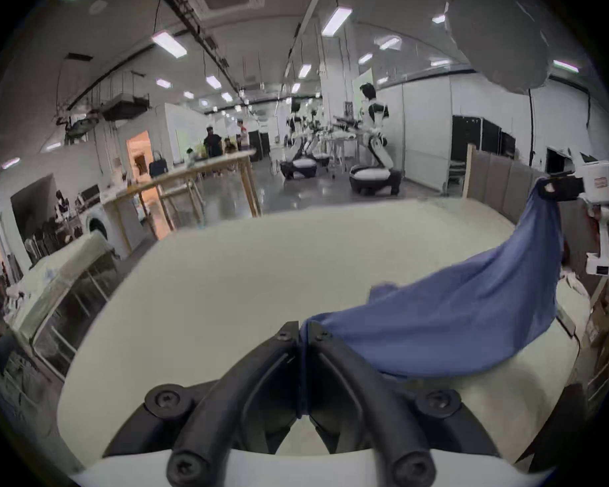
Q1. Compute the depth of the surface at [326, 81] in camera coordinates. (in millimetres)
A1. Relative to the camera, the surface at [326, 81] sits at a depth of 4116 mm.

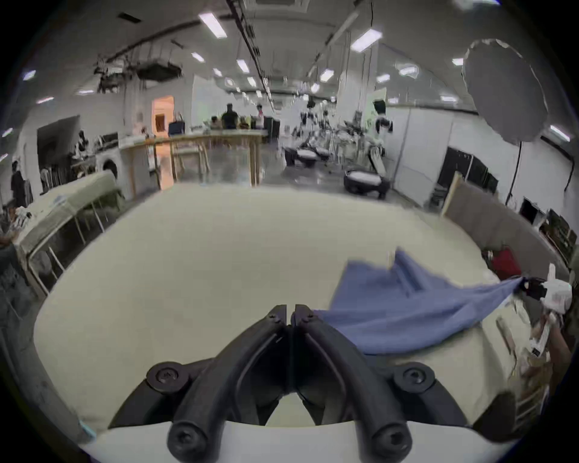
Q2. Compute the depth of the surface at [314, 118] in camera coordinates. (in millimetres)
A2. Relative to the camera, the surface at [314, 118] sits at a depth of 2981 mm.

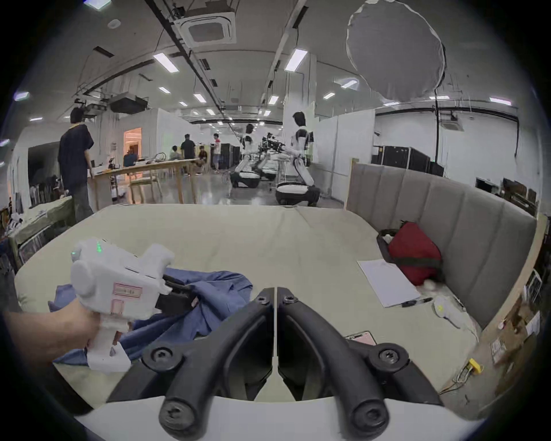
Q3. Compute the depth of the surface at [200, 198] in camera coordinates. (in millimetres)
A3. Relative to the camera, the surface at [200, 198] sits at a depth of 2981 mm.

